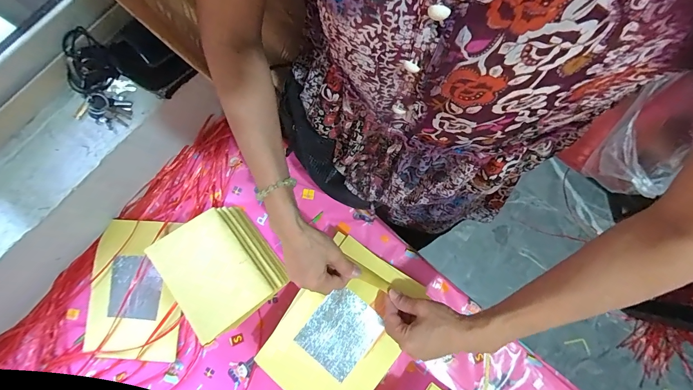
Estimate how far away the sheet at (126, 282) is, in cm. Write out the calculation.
Edge pixels: (132, 220), (132, 359)
True size ≈ 24.7 cm
Apparent size = 359 - 220 = 139 px
Focal length ≈ 320 px
Depth = focal length × true size / apparent size = 320 × 24.7 / 139 = 56.9 cm
